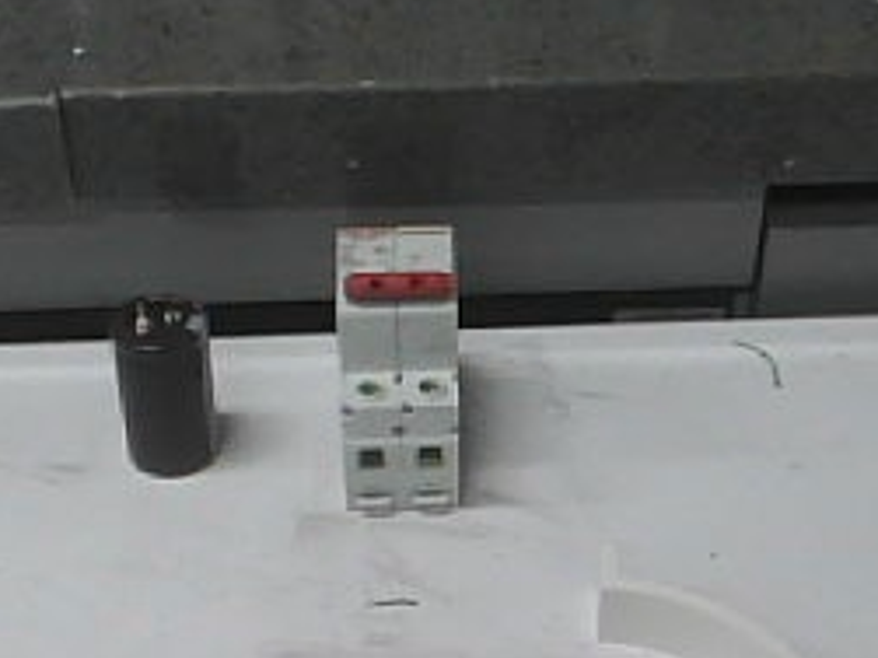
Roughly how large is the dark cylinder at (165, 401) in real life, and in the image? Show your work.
Physical span: about 5.7 cm
Opposite edges: (157, 297), (172, 475)
Span in the image = sqrt((172 - 157)^2 + (475 - 297)^2) = 179 px
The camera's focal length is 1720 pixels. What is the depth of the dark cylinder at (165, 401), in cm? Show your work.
Depth = focal length * physical span / span in the image = 1720 * 5.7 / 179 = 54.8 cm
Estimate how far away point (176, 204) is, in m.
0.553
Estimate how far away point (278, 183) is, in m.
0.548
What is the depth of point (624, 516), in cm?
52.0
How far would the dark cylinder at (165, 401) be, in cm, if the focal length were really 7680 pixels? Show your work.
Depth = focal length * physical span / span in the image = 7680 * 5.7 / 179 = 244.6 cm
